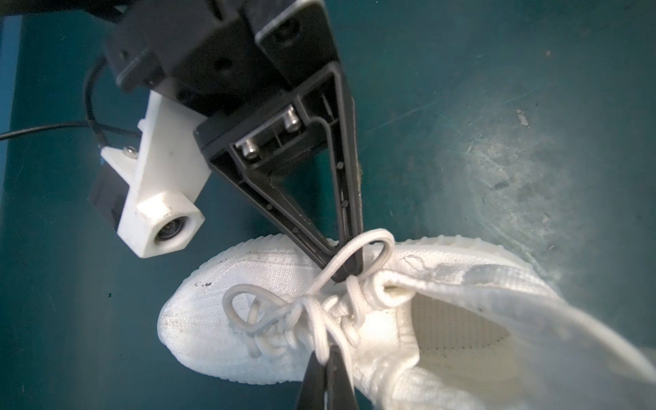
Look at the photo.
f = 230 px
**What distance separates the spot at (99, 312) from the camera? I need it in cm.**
22.7 cm

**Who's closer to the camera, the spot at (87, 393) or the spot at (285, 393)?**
the spot at (285, 393)

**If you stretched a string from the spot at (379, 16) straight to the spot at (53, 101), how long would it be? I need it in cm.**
41.4 cm

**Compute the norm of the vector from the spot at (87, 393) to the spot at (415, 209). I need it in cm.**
33.6 cm

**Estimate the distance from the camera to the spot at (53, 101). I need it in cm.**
30.2 cm

